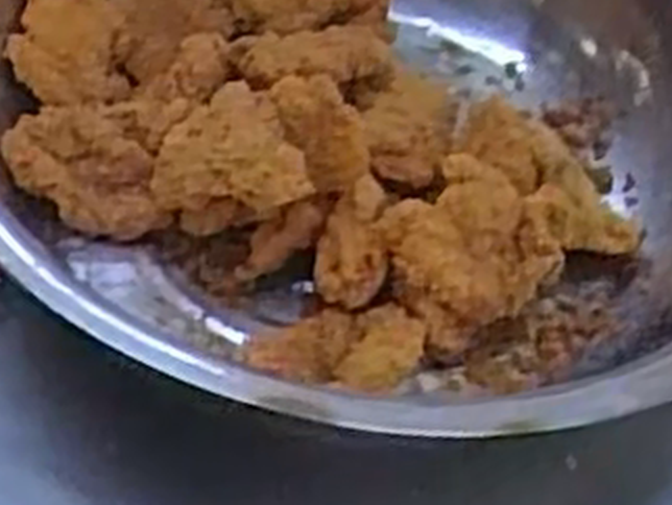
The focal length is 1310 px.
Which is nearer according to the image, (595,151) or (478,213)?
(478,213)

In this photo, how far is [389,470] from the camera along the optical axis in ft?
2.58

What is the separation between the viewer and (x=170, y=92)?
2.900ft

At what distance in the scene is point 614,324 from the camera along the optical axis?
0.86 metres

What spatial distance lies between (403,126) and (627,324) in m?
0.20

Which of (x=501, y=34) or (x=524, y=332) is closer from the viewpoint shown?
(x=524, y=332)

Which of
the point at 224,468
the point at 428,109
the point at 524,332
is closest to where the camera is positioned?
the point at 224,468

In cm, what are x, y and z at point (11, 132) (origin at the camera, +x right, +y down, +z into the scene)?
(-21.5, -7.9, 85.5)

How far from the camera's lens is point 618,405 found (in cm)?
64.3

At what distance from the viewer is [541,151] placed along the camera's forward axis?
876 millimetres

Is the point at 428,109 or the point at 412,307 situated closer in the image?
the point at 412,307

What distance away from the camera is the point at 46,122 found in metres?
0.87

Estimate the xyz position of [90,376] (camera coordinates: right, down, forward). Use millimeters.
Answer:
(-149, 76, 796)

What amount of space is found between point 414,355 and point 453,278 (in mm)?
54

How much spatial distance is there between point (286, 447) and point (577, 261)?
0.782ft

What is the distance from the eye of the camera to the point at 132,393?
794mm

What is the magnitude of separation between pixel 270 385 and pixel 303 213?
222 millimetres

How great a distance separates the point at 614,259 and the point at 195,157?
0.949 feet

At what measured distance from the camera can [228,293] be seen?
2.764 ft

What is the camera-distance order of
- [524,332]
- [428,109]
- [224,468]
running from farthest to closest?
1. [428,109]
2. [524,332]
3. [224,468]

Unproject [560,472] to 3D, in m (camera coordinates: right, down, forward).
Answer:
(0.129, 0.127, 0.800)

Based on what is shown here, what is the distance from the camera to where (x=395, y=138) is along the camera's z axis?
915 millimetres

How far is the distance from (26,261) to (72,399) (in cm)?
14.6
